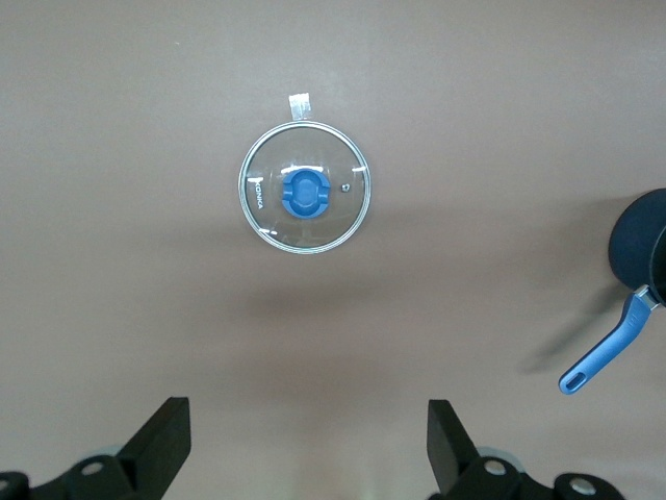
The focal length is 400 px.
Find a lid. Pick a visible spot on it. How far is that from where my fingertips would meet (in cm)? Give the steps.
Where the fingertips would meet: pixel (310, 407), depth ≈ 16.4 cm
Lid: pixel (304, 181), depth ≈ 48.1 cm
Ahead = object depth − fingertip depth = 48.1 − 16.4 = 31.7 cm
Right of the fingertips ≈ -2.8 cm
Down from the fingertips ≈ -14.9 cm
Distance = √(ahead² + right² + down²) = √(31.7² + (-2.8)² + (-14.9)²) = 35.1 cm
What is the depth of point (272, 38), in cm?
48.1
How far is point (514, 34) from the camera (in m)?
0.499
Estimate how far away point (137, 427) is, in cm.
60.0
